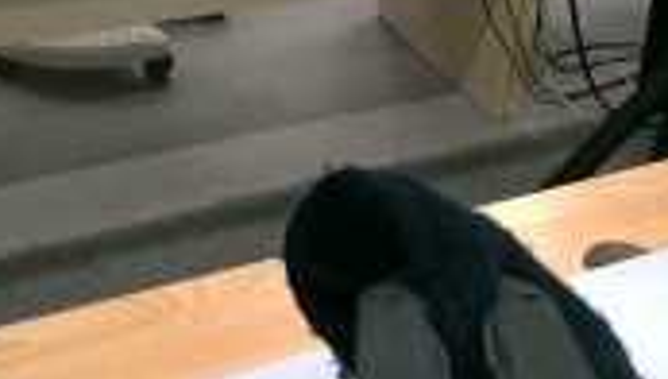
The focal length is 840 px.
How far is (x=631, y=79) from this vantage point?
1.930 m

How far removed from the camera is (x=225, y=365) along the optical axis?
16.58 inches

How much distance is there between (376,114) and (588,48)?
19.88 inches

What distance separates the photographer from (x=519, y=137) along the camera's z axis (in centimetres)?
176.9

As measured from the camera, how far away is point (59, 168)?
1640mm

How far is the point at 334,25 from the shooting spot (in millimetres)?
2195

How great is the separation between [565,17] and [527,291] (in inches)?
72.12

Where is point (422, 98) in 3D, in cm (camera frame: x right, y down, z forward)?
(20.0, -19.6, 189.5)

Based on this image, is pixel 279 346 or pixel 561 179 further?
pixel 561 179

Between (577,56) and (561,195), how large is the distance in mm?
1407

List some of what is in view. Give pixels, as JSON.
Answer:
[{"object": "knit", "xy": [391, 226]}]

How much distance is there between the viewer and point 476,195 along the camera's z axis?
5.242ft

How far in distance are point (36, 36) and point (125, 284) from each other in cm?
41.1

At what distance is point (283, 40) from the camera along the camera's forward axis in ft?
6.950

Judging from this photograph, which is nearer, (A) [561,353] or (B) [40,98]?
(A) [561,353]

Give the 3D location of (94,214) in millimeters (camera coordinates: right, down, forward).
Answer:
(-428, 49, 1528)

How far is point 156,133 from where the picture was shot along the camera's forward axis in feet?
5.744

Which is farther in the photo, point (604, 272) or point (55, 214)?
point (55, 214)
